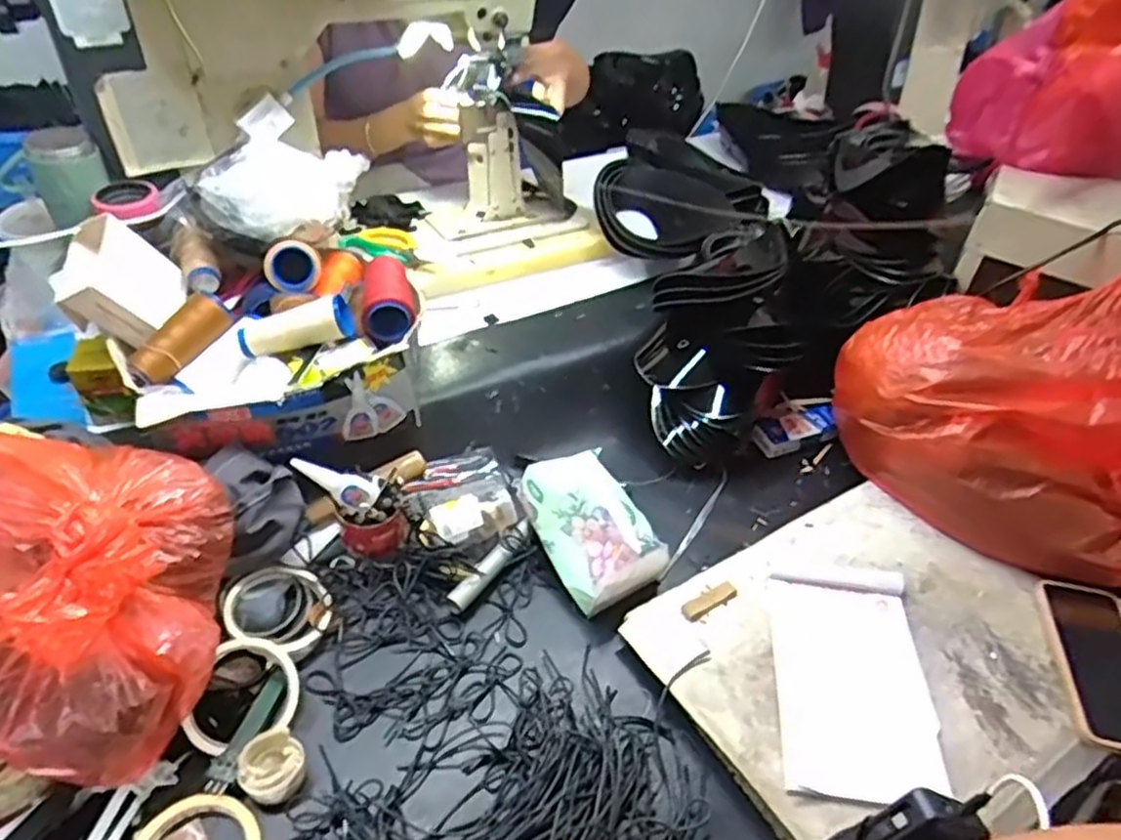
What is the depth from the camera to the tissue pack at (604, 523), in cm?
74.3
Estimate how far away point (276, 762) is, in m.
0.576
